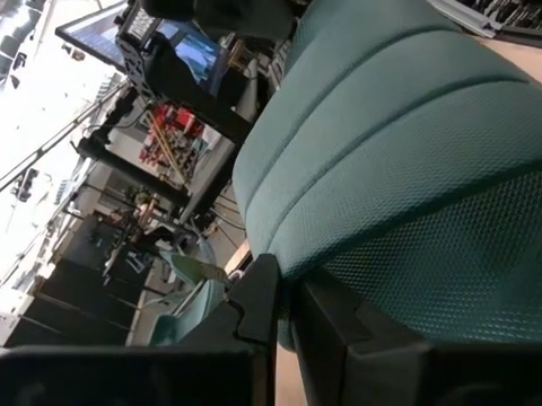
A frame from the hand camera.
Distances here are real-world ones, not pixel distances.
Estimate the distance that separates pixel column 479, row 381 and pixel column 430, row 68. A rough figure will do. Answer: Looks like 87mm.
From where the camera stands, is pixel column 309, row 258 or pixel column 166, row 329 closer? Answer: Closer: pixel column 309, row 258
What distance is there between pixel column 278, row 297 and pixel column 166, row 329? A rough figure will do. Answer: Around 559mm, point to point.
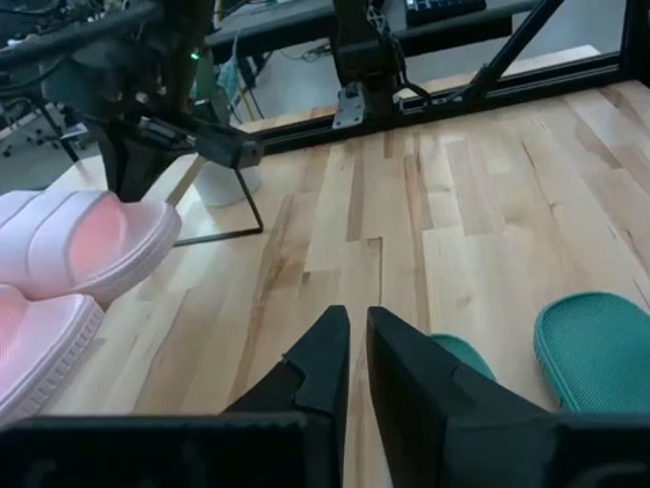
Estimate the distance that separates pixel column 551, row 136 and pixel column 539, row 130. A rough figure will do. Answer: Looks like 23mm.
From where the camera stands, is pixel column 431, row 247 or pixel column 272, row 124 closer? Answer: Closer: pixel column 431, row 247
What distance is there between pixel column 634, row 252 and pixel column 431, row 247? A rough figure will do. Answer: Around 181mm, point to point.
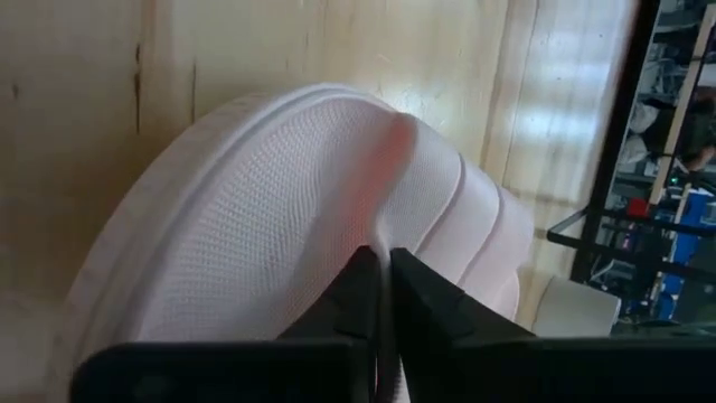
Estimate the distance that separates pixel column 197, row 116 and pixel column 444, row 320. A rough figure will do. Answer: Looks like 80mm.
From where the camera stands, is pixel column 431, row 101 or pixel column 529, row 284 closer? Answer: Closer: pixel column 431, row 101
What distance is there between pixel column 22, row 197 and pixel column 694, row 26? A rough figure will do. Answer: Around 3293mm, point to point.
